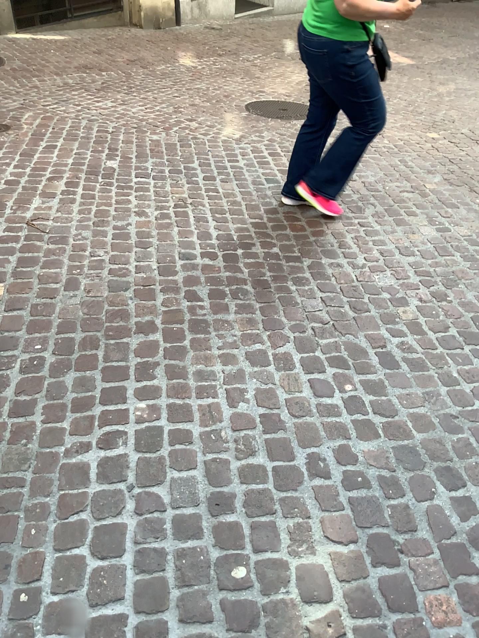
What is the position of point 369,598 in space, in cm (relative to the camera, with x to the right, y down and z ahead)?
(34, 73, 138)

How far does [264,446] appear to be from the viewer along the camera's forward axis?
1755mm

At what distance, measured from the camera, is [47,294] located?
7.45 feet

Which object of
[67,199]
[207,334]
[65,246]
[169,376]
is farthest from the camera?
[67,199]

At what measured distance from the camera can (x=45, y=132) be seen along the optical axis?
387cm

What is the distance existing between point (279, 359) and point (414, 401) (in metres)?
0.53

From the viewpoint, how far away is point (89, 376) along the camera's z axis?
193 centimetres

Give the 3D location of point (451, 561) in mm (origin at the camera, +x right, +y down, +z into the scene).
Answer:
(592, 684, 1488)

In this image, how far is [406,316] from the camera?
238 centimetres

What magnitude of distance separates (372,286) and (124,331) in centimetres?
119

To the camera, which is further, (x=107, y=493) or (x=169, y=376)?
(x=169, y=376)

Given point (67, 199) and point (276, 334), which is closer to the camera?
point (276, 334)

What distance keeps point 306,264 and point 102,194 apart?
1.27m

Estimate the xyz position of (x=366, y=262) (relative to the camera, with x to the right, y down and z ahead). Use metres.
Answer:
(0.65, -0.29, 2.72)

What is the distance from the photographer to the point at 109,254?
2.55m

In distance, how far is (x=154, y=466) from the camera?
5.45ft

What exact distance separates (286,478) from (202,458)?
0.28 meters

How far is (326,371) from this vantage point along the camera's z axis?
6.76 feet

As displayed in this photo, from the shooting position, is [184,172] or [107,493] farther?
[184,172]

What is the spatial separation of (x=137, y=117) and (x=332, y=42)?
236 centimetres

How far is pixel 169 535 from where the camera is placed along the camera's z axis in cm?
148

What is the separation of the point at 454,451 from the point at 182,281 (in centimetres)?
133

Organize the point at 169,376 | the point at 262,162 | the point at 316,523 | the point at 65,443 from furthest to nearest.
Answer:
the point at 262,162
the point at 169,376
the point at 65,443
the point at 316,523
